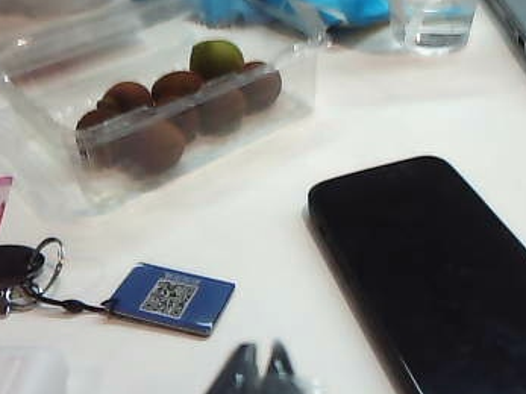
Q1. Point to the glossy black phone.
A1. (467, 299)

